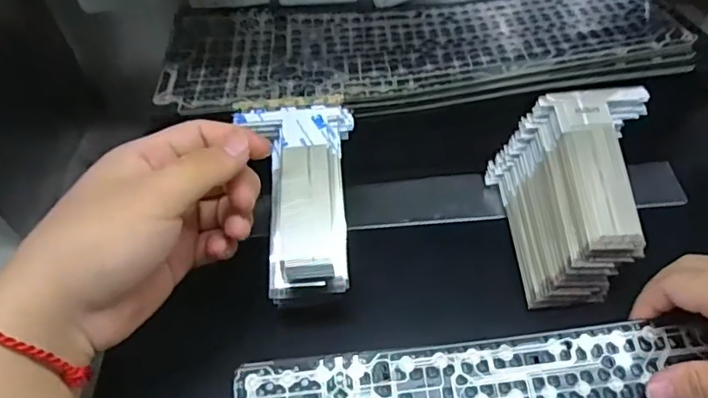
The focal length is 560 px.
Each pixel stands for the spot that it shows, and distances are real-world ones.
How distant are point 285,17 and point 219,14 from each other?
5.1 cm

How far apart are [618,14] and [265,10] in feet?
0.888

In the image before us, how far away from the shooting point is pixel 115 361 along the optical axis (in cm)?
35.2

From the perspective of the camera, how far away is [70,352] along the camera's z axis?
0.877ft

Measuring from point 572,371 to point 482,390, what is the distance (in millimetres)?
53

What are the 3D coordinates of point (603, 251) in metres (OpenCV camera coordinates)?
(0.145, 0.030, 0.308)

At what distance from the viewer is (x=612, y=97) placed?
35.9 cm

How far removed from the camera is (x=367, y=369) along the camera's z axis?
311mm

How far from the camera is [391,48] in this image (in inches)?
16.53

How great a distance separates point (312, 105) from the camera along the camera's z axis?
37.2 cm

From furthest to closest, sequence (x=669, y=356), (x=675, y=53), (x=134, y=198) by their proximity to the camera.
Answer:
(x=675, y=53) > (x=669, y=356) > (x=134, y=198)

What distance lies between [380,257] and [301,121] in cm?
11.0

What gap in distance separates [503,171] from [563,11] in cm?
13.3

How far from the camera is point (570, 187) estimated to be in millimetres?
335

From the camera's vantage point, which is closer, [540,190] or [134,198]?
[134,198]

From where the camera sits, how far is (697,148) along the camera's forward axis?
526 millimetres

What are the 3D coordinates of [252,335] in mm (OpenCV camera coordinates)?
(-65, 90, 376)

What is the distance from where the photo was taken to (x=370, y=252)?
0.398 m

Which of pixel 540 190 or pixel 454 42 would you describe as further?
pixel 454 42

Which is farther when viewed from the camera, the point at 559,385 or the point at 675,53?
the point at 675,53

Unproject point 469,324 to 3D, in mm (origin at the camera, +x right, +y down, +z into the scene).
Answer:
(87, 94, 406)

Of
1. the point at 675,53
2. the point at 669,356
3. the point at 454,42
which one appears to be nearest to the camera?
the point at 669,356

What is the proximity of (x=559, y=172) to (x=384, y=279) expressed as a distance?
0.141 metres
